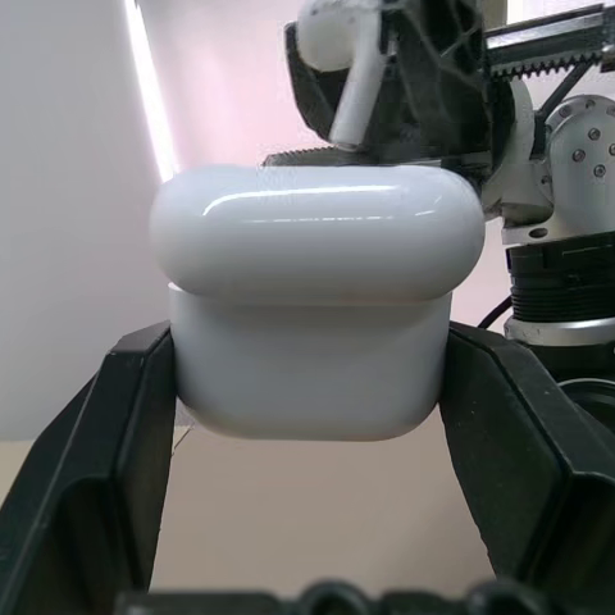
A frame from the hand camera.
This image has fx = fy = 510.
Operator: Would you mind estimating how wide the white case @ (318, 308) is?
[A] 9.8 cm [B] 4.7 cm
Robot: B
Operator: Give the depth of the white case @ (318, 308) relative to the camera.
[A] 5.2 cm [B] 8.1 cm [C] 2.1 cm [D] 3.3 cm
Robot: B
